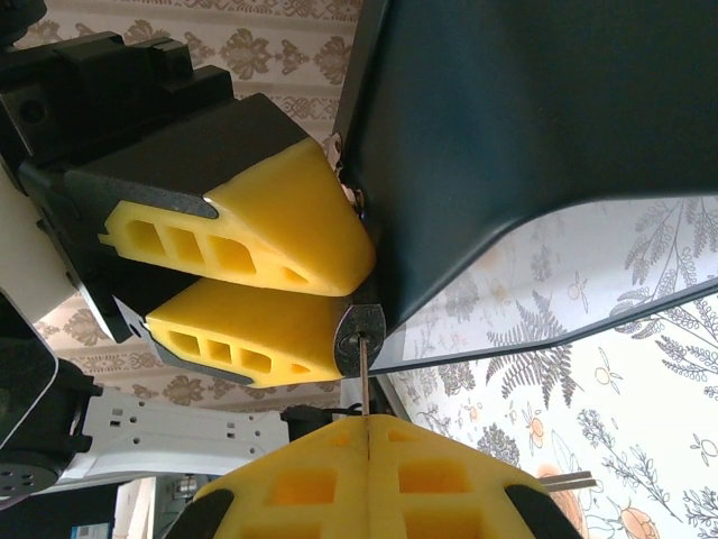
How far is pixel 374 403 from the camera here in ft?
1.908

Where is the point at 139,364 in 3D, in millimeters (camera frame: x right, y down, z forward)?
(-391, 167, 764)

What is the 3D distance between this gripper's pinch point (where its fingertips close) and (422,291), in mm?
33

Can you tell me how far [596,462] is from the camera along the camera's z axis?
0.214 meters

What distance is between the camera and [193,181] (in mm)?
97

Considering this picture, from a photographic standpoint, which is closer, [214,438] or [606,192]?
[606,192]

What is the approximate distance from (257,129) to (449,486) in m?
0.094

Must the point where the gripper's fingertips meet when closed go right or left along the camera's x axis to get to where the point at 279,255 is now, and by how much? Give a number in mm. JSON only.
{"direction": "left", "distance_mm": 20}

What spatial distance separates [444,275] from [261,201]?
1.71 inches

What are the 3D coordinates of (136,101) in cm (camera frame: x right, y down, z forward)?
(-6.6, -4.9, 12.6)

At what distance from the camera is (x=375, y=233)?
12.2 cm

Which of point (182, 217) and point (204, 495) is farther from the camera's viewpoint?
point (182, 217)

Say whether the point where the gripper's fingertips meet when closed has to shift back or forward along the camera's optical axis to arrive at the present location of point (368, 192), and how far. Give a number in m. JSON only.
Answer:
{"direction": "forward", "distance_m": 0.032}

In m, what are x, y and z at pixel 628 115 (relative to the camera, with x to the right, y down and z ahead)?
(0.039, -0.023, 0.064)

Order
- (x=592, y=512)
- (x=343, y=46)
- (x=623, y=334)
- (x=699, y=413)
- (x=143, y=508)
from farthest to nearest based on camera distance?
(x=143, y=508) → (x=343, y=46) → (x=592, y=512) → (x=623, y=334) → (x=699, y=413)

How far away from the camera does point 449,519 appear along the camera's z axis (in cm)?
6.0

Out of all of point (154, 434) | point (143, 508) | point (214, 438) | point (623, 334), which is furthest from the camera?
point (143, 508)

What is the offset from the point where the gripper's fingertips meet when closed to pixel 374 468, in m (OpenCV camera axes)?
(0.001, -0.004, -0.025)

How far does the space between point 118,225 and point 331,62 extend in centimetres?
64.0

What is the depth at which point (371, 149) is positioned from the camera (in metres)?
0.119

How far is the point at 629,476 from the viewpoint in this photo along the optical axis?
194 mm

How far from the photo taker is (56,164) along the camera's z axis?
11.0 centimetres

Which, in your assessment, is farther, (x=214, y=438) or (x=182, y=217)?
(x=214, y=438)

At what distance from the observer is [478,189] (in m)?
0.071

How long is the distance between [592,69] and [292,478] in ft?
0.261

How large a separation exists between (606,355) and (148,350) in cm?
74.5

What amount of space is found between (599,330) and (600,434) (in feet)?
0.165
